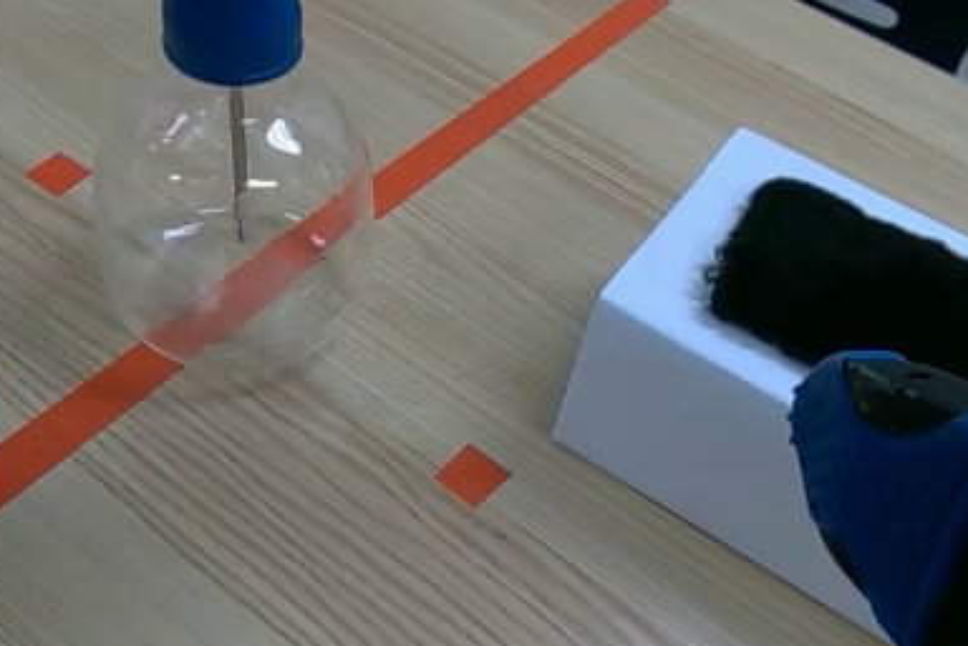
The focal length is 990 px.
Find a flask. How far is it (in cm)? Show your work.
Position in the image: (233, 170)
Edge pixels: (114, 123), (349, 123)
Size in the image = 349 - 114 = 235 px
Real size ≈ 7.3 cm
Depth = focal length × real size / size in the image = 990 × 7.3 / 235 = 30.8 cm
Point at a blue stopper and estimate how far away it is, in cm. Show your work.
Position in the image: (233, 18)
Edge pixels: (162, 18), (301, 18)
Size in the image = 301 - 162 = 139 px
Real size ≈ 3.8 cm
Depth = focal length × real size / size in the image = 990 × 3.8 / 139 = 27.1 cm
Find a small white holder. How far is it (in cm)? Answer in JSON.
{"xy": [676, 405], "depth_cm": 30.3}
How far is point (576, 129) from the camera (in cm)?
47.0
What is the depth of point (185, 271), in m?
0.30
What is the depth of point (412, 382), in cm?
36.3
